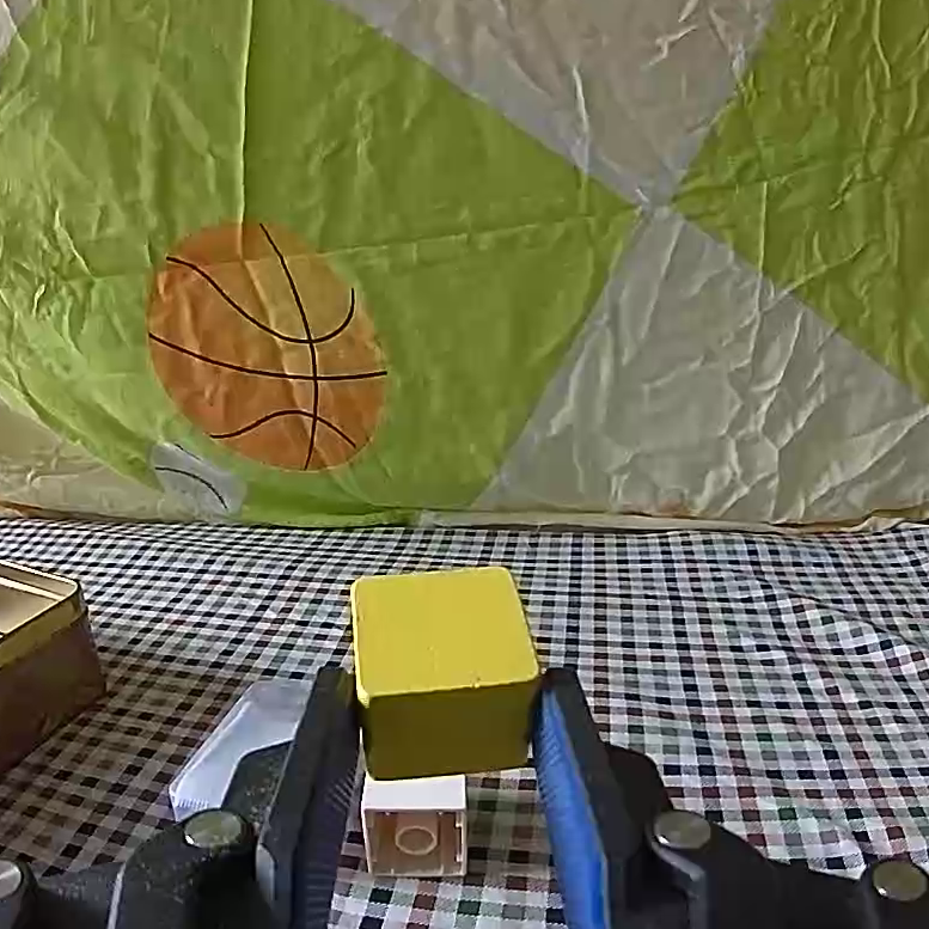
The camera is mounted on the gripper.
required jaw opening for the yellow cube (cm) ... 2.9
